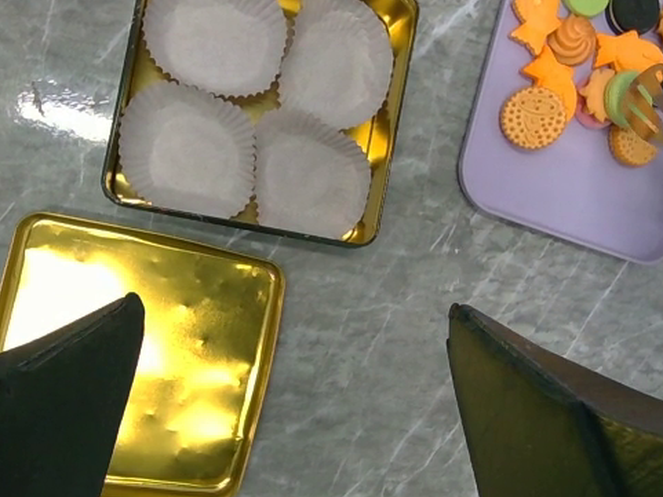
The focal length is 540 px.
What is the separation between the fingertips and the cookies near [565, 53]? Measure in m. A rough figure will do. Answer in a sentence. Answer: Distance from the claw tips to the cookies near [565, 53] is estimated at 0.39 m.
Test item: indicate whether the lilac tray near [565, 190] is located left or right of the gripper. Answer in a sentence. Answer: The lateral correction needed for the lilac tray near [565, 190] is to the right.
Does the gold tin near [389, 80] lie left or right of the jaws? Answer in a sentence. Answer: The side of the gripper that the gold tin near [389, 80] is on is the right.
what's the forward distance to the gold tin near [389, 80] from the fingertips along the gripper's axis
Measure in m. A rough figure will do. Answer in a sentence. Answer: The gold tin near [389, 80] lies ahead of the gripper tips, along the gripper axis, by 0.24 m.
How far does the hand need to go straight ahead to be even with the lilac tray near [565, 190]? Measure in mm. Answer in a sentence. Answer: Depth-wise, along the approach, the lilac tray near [565, 190] lies in front of the fingers by 241 mm.
